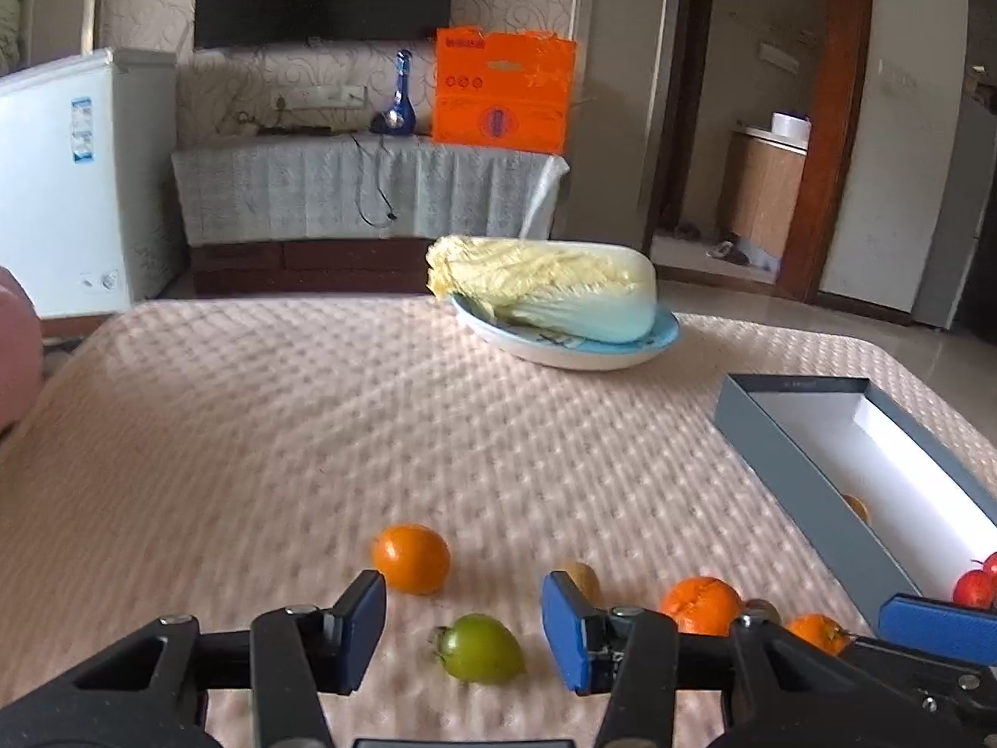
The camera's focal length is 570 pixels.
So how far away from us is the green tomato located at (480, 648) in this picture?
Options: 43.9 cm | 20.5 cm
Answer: 20.5 cm
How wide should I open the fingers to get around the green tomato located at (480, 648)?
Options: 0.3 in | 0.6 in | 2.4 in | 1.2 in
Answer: 1.2 in
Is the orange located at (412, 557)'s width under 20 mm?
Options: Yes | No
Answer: No
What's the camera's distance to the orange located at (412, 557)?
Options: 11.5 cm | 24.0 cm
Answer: 24.0 cm
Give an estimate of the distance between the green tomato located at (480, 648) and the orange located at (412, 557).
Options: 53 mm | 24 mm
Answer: 53 mm
